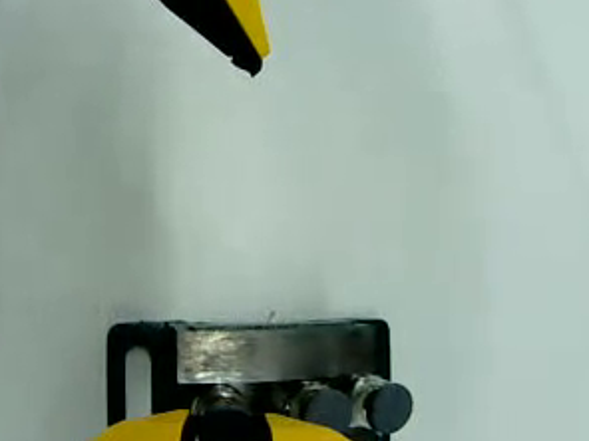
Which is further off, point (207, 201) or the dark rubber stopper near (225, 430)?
point (207, 201)
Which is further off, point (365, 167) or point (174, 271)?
point (365, 167)
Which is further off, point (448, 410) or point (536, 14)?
point (536, 14)
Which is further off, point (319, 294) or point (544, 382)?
point (544, 382)
